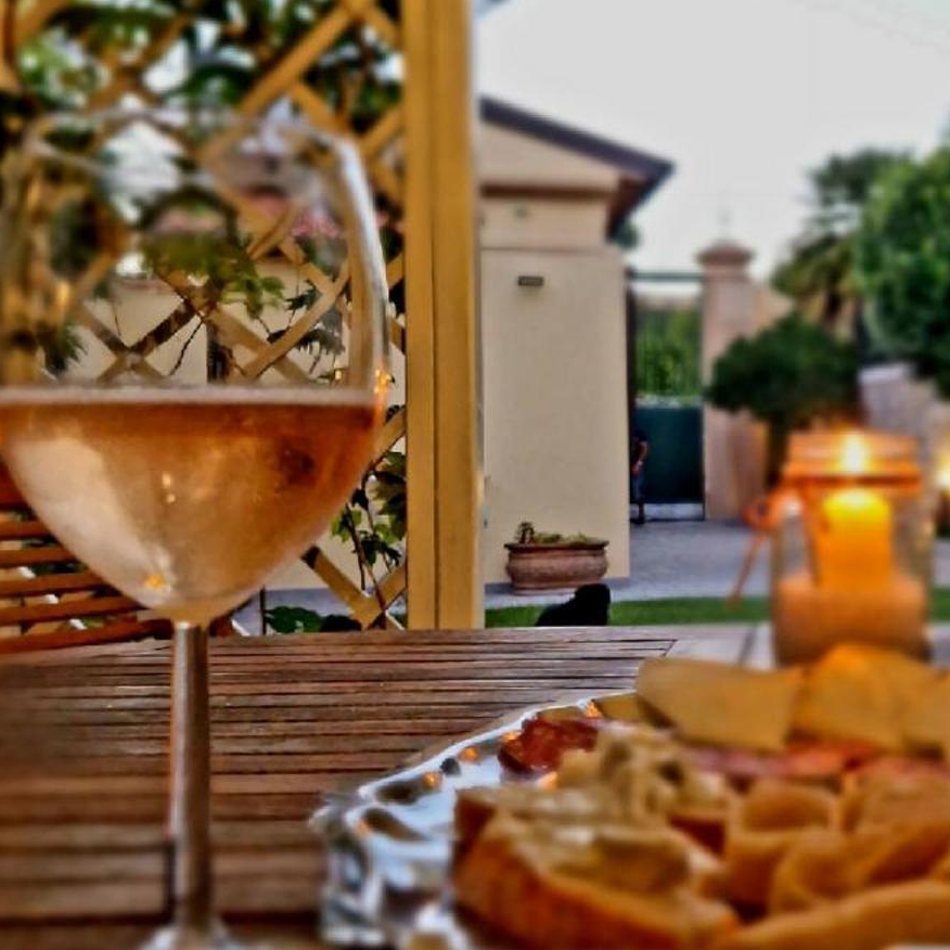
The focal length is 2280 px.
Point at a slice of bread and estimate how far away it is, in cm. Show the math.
Pixel: (576, 904)
Opposite edges: (454, 876), (723, 937)
Apparent size = sqrt((723 - 454)**2 + (937 - 876)**2) = 276 px
Actual size ~ 7.0 cm
Depth = focal length * actual size / apparent size = 2280 * 7.0 / 276 = 57.8 cm
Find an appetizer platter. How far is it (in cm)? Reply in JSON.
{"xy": [791, 829], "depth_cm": 63.1}
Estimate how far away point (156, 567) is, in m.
0.71
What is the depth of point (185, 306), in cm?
69.2
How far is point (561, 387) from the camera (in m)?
0.94
